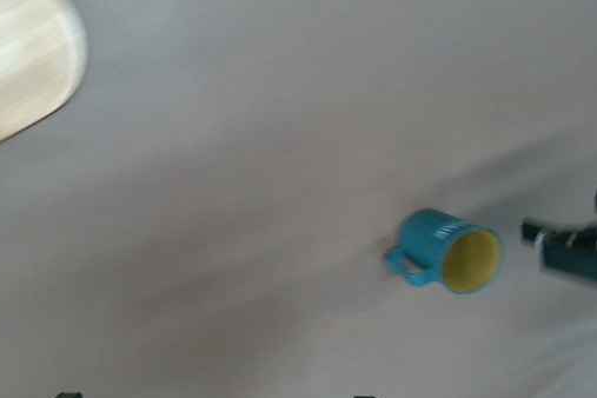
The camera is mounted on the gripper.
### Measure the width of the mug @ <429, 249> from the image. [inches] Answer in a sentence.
My estimate is 3.0 inches.

